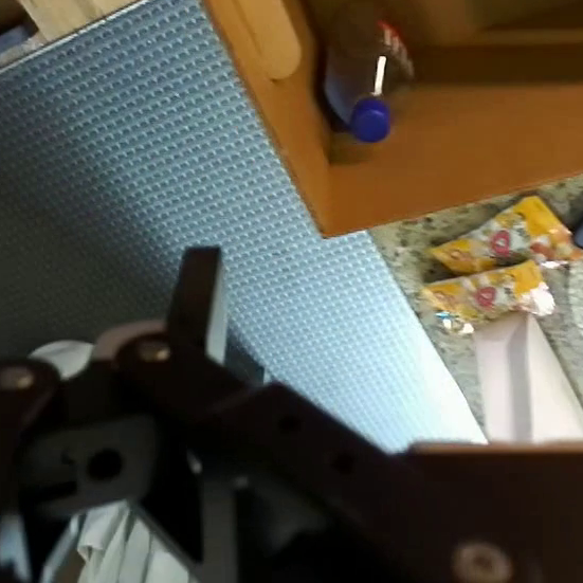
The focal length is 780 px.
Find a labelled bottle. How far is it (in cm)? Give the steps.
Location: (370, 73)
Opposite edges: (326, 66), (413, 77)
Size in the image = sqrt((413 - 326)**2 + (77 - 66)**2) = 88 px
True size ~ 7.1 cm
Depth = focal length * true size / size in the image = 780 * 7.1 / 88 = 62.9 cm
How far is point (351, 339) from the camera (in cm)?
214.3
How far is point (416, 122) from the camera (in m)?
0.629
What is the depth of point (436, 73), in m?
0.684
